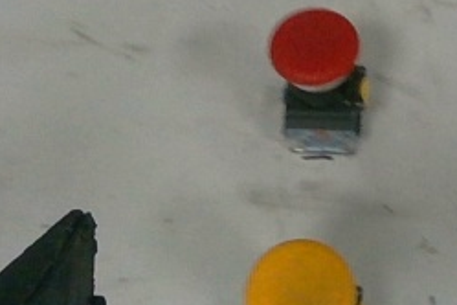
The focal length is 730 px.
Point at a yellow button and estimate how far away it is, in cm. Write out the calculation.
Position in the image: (301, 289)
Endpoints: (246, 297), (356, 297)
Size in the image = 356 - 246 = 110 px
Actual size ≈ 3.7 cm
Depth = focal length × actual size / size in the image = 730 × 3.7 / 110 = 24.6 cm
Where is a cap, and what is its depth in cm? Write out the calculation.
Position in the image: (314, 45)
Endpoints: (270, 50), (358, 50)
Size in the image = 358 - 270 = 88 px
Actual size ≈ 3.7 cm
Depth = focal length × actual size / size in the image = 730 × 3.7 / 88 = 30.7 cm
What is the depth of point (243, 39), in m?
0.404
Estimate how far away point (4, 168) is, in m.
0.371
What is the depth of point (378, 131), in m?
0.365
